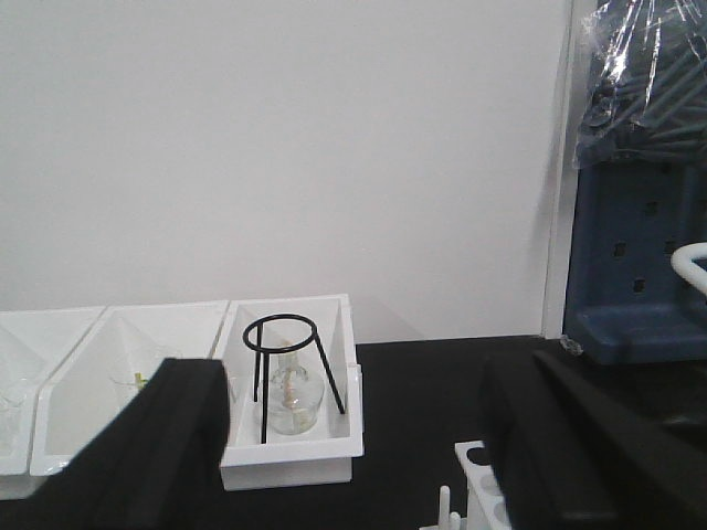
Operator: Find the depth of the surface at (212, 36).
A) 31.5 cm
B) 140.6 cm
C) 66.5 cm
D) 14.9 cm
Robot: C) 66.5 cm
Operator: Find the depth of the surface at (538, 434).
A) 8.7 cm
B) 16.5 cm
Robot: A) 8.7 cm
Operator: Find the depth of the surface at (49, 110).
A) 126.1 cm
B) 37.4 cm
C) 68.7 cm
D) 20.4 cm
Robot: C) 68.7 cm
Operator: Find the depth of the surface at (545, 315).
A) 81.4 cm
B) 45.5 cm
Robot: A) 81.4 cm
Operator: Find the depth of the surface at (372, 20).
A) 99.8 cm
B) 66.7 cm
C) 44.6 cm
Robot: B) 66.7 cm
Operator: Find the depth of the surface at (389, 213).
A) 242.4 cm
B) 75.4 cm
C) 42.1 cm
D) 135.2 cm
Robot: B) 75.4 cm
